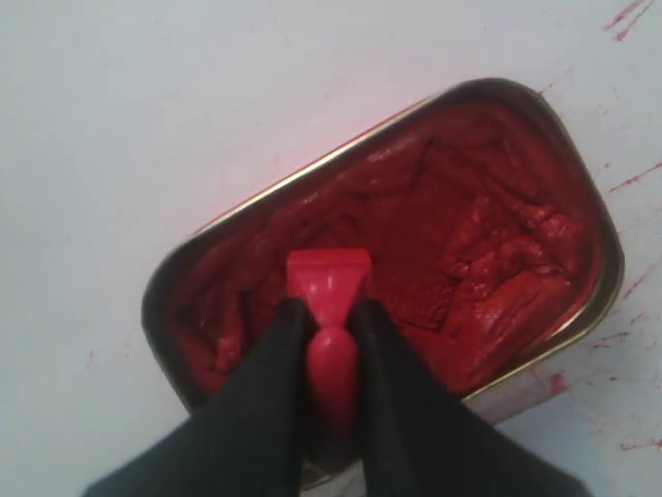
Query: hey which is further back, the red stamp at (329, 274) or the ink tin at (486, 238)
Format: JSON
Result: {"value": "ink tin"}
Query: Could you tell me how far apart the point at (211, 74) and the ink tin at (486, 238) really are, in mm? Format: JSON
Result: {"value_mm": 99}
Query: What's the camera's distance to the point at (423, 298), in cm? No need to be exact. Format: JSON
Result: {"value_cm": 15}
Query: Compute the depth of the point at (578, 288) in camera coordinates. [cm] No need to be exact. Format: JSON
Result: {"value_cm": 15}
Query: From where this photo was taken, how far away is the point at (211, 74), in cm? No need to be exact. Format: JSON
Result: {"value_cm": 16}
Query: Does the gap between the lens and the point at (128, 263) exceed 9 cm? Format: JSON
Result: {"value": true}
